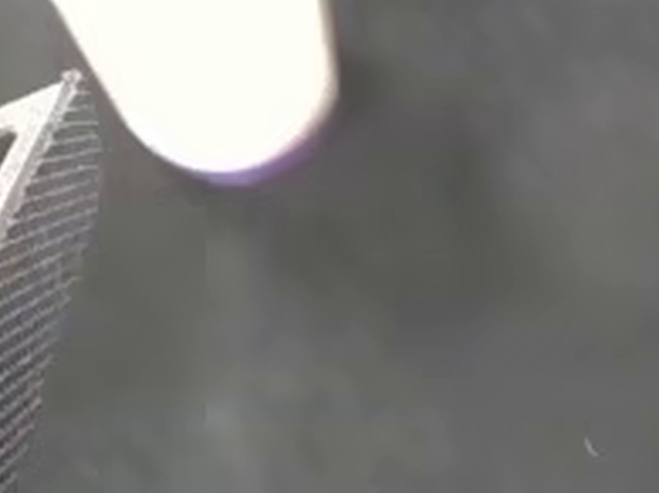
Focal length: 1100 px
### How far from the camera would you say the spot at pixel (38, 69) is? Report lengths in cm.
~35.2 centimetres

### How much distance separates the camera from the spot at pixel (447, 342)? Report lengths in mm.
~288 millimetres

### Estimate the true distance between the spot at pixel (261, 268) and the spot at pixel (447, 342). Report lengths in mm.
~56 millimetres

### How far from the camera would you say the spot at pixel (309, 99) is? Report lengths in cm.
~30.2 centimetres

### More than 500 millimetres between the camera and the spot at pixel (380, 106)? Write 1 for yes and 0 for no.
0

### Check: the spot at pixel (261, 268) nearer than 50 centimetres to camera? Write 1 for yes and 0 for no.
1

